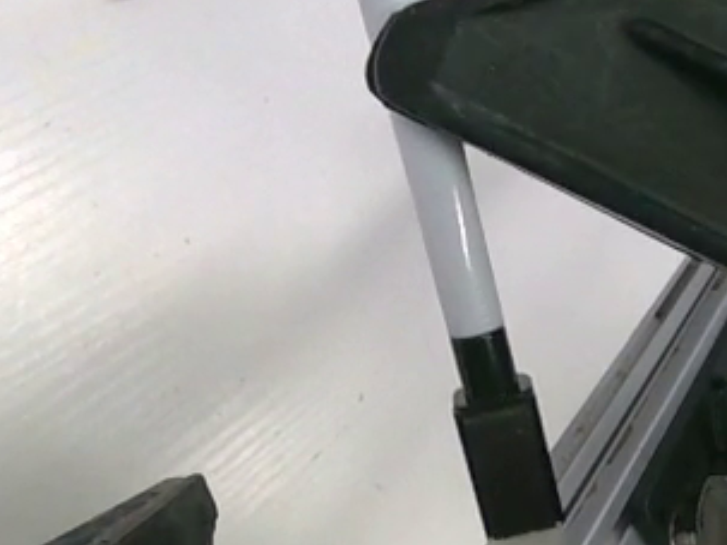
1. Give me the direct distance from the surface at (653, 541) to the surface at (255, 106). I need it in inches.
10.1
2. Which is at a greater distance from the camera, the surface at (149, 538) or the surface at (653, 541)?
surface at (653, 541)
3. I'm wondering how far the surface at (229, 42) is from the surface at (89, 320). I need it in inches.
4.7
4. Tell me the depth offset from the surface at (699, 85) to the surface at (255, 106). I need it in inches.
8.5
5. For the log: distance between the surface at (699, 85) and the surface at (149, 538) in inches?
3.8
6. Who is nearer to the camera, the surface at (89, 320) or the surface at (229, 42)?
surface at (89, 320)
